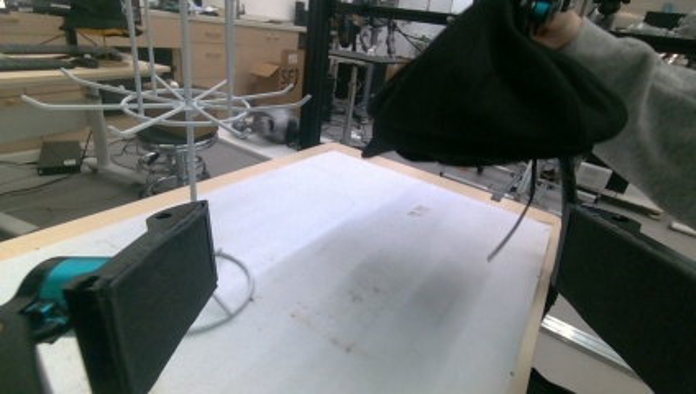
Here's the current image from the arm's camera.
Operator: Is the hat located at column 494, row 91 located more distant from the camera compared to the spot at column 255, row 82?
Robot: no
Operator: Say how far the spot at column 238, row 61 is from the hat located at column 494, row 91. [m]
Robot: I get 3.27 metres.
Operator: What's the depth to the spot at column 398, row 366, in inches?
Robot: The depth is 13 inches.
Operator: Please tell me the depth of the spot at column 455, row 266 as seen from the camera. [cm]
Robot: Looks like 50 centimetres.
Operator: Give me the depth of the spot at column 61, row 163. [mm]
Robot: 1917 millimetres from the camera.
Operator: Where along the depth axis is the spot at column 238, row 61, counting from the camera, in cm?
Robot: That's 316 centimetres.
